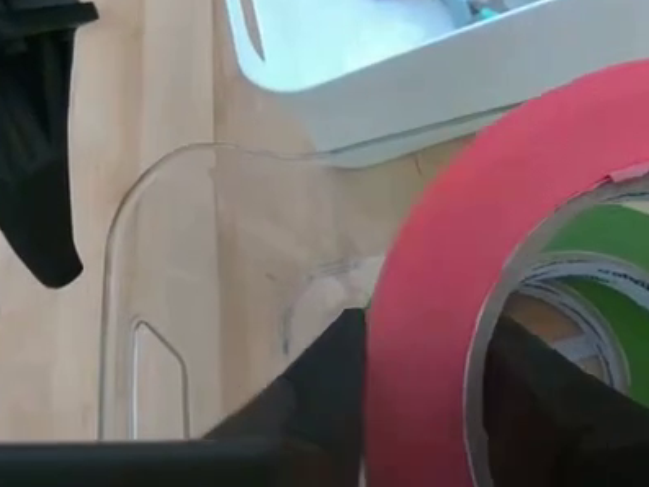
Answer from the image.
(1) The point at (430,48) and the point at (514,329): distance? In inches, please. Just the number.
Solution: 5
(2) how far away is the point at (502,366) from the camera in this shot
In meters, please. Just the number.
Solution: 0.08
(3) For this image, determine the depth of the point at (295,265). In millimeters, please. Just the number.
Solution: 262
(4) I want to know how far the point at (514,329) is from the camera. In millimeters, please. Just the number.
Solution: 91
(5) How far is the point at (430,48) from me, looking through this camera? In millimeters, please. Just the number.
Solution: 186
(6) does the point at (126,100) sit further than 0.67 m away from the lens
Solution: no
